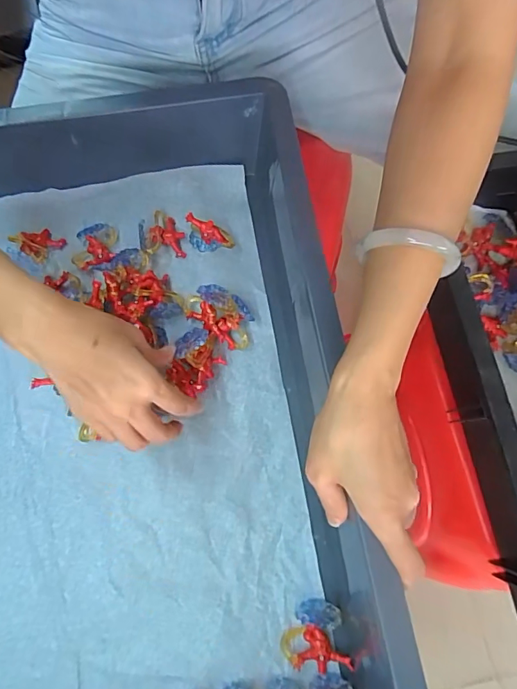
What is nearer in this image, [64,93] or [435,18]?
[435,18]

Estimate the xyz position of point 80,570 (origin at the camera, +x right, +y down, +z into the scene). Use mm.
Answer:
(-161, 201, 393)

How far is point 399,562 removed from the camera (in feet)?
0.993

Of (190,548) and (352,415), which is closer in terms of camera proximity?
(352,415)

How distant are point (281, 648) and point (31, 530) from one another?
24.5 centimetres

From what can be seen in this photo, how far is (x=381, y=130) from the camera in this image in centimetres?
46.5

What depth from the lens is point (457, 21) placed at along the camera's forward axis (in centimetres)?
25.7

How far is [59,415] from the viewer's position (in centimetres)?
42.6

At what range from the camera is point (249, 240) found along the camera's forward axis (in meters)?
0.486

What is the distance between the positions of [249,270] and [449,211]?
9.32 inches

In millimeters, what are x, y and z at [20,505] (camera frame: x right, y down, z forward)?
(-225, 151, 404)

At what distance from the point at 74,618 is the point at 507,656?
31.72 inches

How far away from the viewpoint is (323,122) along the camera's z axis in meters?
0.470

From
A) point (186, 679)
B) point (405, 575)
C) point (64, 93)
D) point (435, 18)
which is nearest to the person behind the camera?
point (435, 18)

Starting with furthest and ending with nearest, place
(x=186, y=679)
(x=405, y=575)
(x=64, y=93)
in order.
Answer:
(x=64, y=93) > (x=186, y=679) > (x=405, y=575)

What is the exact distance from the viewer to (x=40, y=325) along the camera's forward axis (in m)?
0.286

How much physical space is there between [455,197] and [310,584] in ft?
1.118

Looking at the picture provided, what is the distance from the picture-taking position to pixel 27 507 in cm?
40.4

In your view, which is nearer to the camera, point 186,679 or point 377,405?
point 377,405

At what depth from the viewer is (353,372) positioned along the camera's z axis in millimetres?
290

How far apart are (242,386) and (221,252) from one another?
0.152 metres

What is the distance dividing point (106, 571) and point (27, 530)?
83mm

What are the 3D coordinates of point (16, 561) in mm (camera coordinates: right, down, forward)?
(-221, 196, 392)
